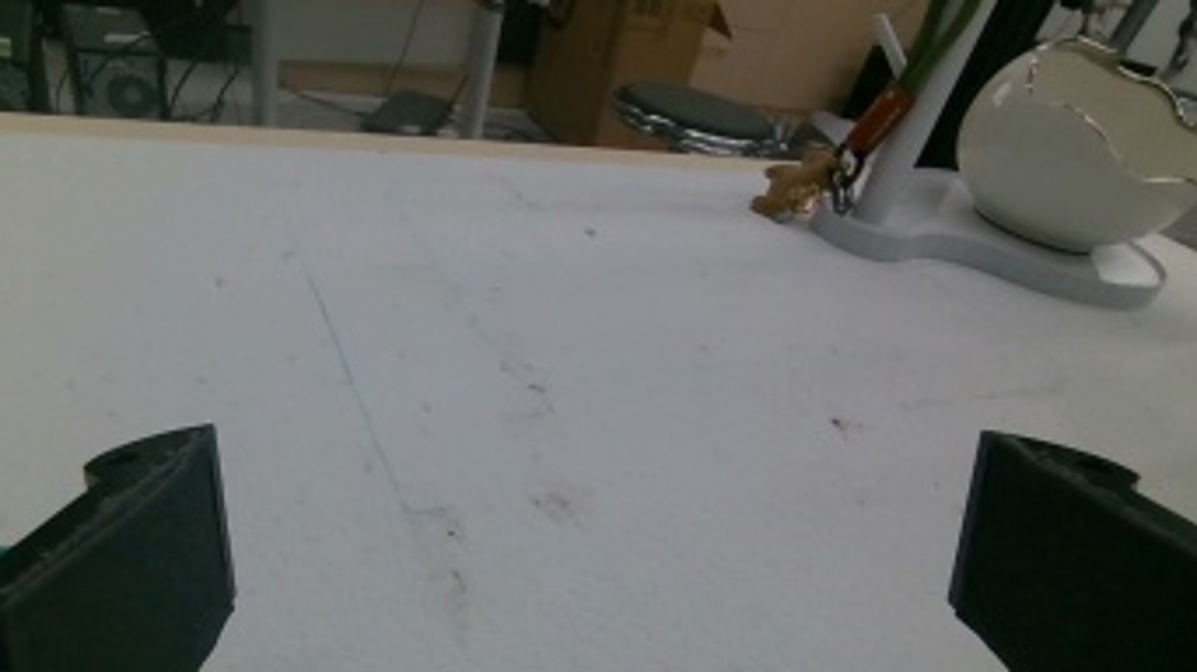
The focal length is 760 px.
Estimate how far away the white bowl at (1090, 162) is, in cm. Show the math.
Physical span ≈ 12.3 cm
Edge pixels: (999, 75), (1152, 228)
Span in pixels = √((1152 − 999)² + (228 − 75)²) = 216 px
Distance from the camera = focal length × physical span ÷ span in pixels = 760 × 12.3 ÷ 216 = 43.3 cm
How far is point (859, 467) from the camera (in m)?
0.258
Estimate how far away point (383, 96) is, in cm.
236.7
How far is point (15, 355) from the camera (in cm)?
21.8
